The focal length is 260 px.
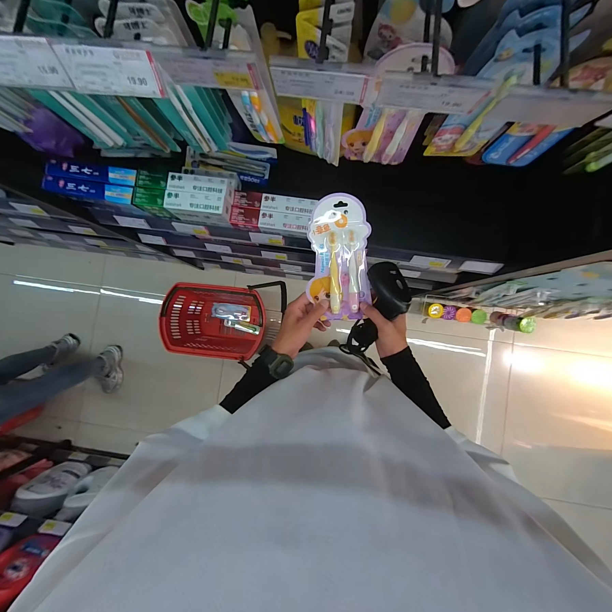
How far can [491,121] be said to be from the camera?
15.17 inches

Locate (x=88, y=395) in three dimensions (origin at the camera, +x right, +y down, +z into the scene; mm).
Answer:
(-1187, 492, 1434)

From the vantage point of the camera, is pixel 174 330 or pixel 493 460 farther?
pixel 174 330

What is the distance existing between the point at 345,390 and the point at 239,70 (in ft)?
1.29

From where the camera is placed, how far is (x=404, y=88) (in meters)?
0.25

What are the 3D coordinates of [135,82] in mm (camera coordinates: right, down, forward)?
(-180, -237, 277)

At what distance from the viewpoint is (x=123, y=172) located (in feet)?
2.12

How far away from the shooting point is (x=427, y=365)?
1.42 m

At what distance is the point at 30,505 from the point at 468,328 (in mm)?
2158

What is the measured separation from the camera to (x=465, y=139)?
0.42 metres

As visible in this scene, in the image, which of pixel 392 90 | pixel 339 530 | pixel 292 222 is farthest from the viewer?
pixel 292 222

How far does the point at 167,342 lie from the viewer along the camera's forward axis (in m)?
1.16

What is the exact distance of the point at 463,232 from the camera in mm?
760

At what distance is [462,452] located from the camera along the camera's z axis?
314 millimetres

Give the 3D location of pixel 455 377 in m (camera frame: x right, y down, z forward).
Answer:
(0.757, 0.363, 1.327)

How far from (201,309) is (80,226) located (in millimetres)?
613

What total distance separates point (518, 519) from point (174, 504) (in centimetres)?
30.1

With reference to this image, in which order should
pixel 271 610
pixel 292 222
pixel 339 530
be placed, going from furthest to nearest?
pixel 292 222 > pixel 339 530 > pixel 271 610

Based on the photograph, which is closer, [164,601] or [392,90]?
[164,601]

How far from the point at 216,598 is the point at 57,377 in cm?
140.3

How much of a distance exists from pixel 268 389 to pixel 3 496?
5.406ft

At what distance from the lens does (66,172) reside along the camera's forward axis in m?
0.64

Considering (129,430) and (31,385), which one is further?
(129,430)
